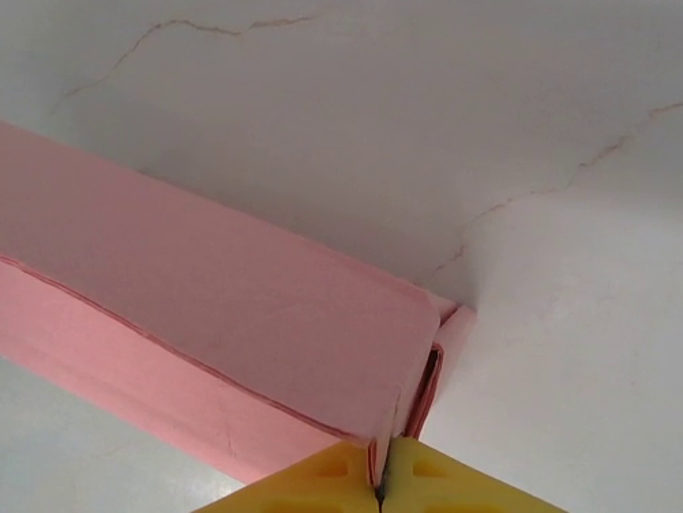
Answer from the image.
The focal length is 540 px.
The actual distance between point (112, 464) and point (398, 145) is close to 19 cm.
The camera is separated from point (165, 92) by 23 cm.
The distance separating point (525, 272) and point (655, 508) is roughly 9 cm.
